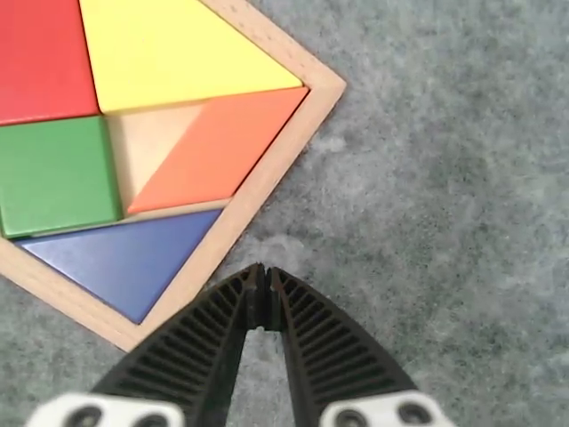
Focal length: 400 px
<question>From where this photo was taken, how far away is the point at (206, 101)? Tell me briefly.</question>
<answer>Seen from the camera, the point at (206, 101) lies at a depth of 5.7 inches.</answer>
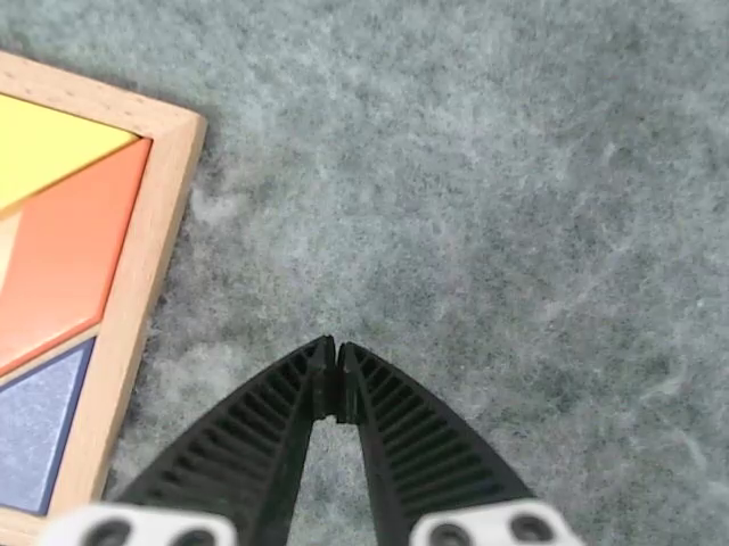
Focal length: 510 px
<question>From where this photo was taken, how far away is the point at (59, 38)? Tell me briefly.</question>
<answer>Seen from the camera, the point at (59, 38) lies at a depth of 5.4 inches.</answer>
